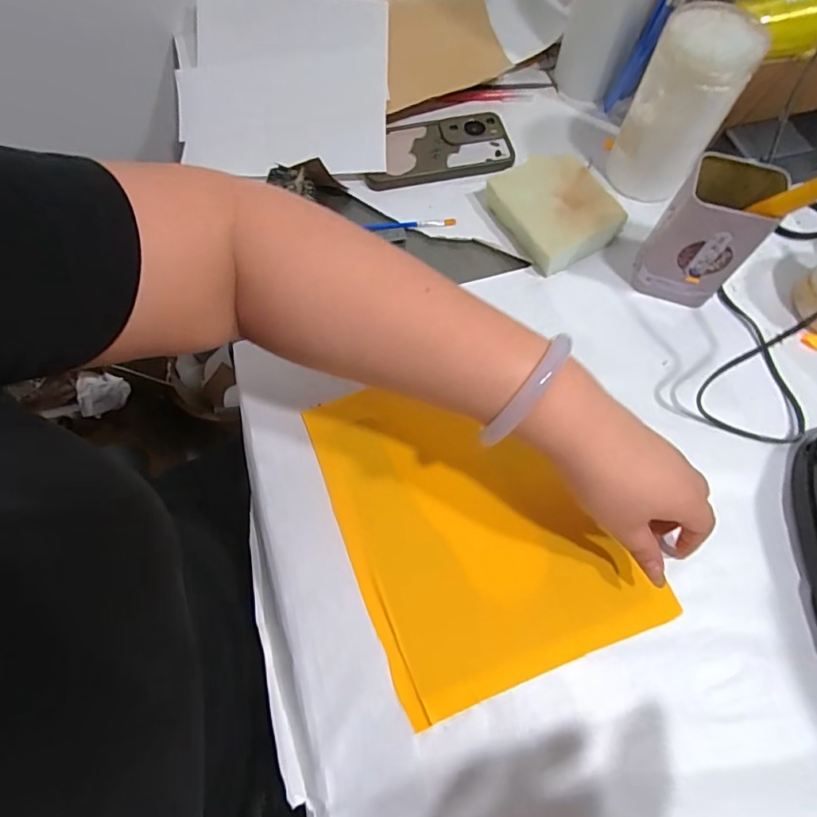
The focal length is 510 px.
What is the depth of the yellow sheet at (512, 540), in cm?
40.1
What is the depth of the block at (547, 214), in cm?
51.0
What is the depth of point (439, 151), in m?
0.55
